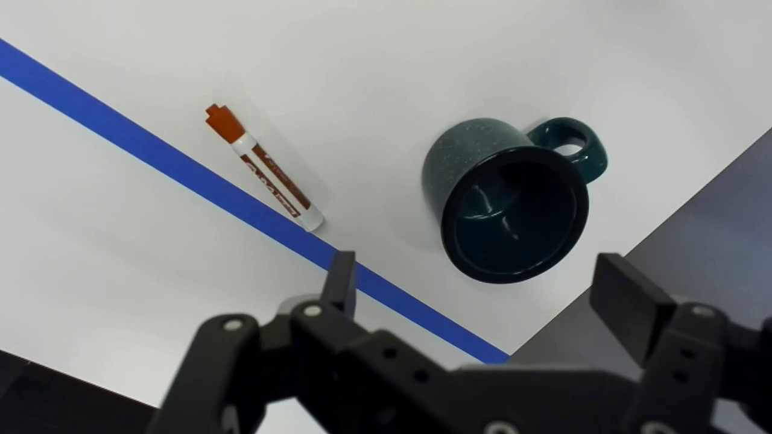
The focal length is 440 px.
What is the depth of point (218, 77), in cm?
31.2
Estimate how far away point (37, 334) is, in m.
0.395
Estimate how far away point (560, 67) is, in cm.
33.8
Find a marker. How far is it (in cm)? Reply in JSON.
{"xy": [271, 174], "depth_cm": 34.1}
